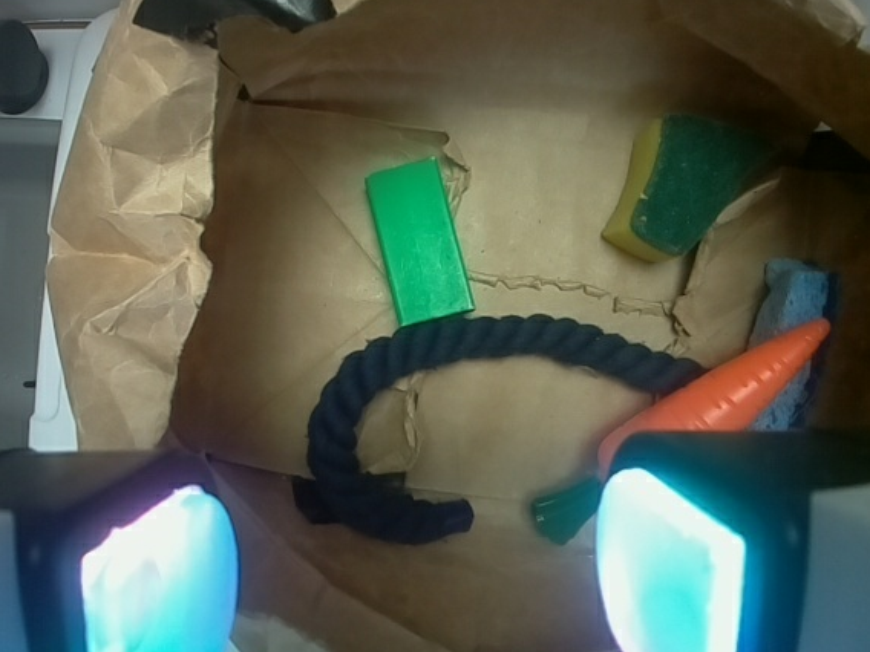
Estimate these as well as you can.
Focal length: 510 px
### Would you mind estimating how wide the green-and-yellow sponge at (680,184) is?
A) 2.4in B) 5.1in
A

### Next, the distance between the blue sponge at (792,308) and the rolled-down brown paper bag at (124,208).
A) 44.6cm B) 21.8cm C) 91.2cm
B

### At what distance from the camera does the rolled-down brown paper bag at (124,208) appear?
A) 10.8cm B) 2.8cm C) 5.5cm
A

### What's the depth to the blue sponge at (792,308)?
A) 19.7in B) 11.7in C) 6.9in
C

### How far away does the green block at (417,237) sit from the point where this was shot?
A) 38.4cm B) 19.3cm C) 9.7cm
B

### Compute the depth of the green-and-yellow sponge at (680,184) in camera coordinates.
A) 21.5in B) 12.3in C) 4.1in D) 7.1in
D

